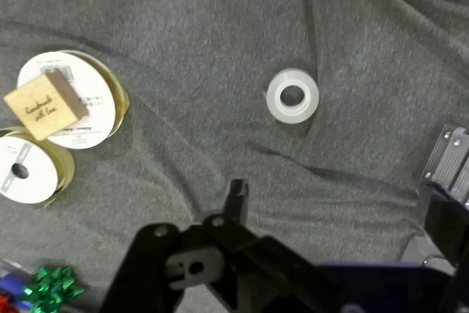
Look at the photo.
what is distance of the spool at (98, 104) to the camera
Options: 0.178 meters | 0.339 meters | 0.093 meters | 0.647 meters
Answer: 0.339 meters
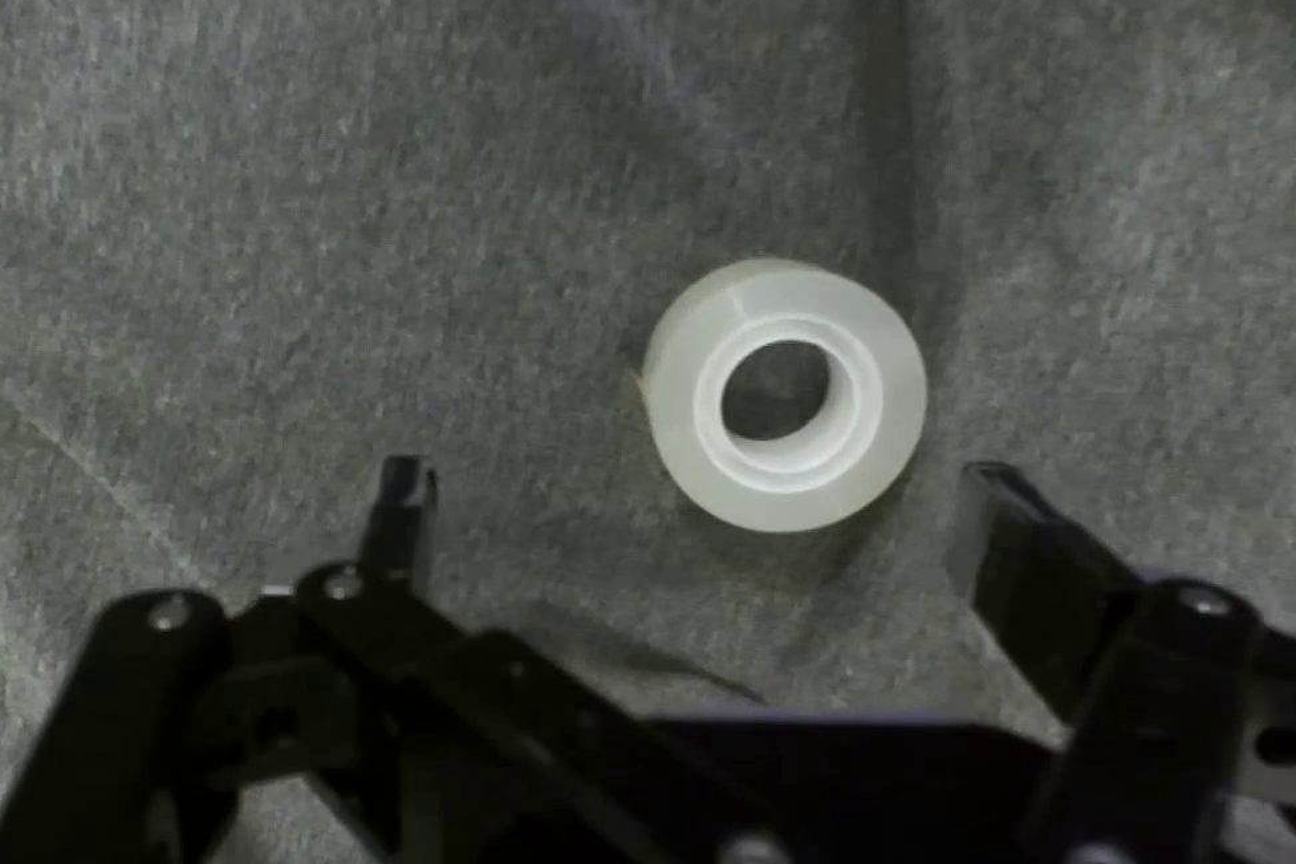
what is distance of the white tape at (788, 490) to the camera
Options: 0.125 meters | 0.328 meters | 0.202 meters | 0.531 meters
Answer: 0.202 meters
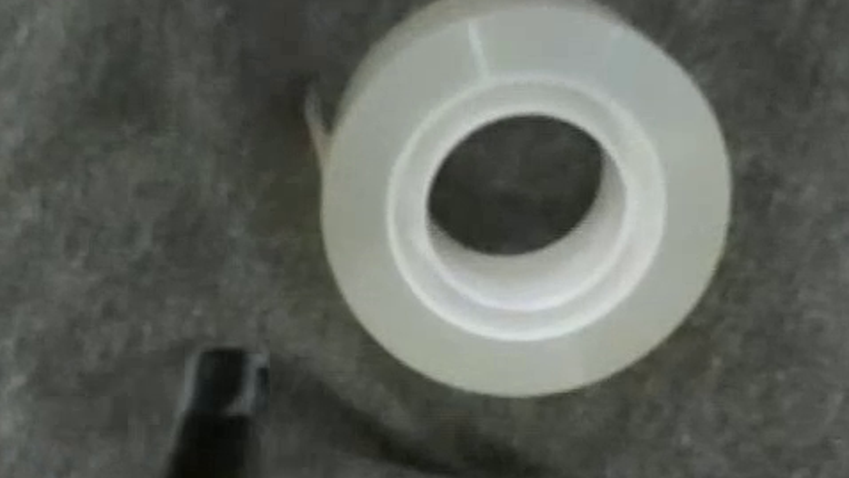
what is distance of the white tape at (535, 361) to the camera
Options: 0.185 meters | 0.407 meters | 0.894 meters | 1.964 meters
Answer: 0.185 meters
